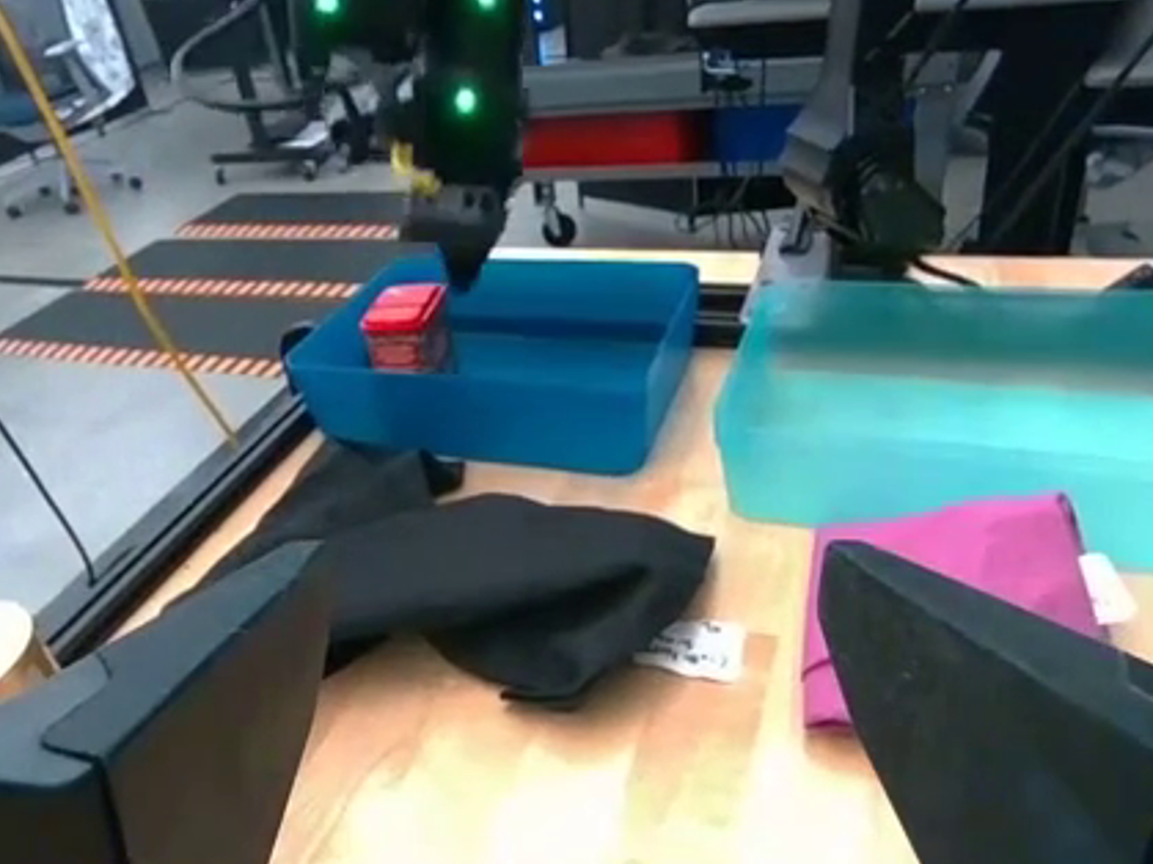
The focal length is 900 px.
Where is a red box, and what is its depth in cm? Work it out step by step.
Pixel: (408, 309)
Endpoints: (361, 328), (447, 328)
Size in pixels = 447 - 361 = 86 px
Actual size ≈ 6.0 cm
Distance = focal length × actual size / size in pixels = 900 × 6.0 / 86 = 62.8 cm
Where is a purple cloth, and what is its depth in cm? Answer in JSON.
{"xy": [1003, 543], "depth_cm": 38.3}
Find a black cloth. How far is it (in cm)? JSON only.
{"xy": [537, 584], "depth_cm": 41.3}
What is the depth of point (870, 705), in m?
0.09
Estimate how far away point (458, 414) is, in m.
0.57
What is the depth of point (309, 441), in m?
0.64
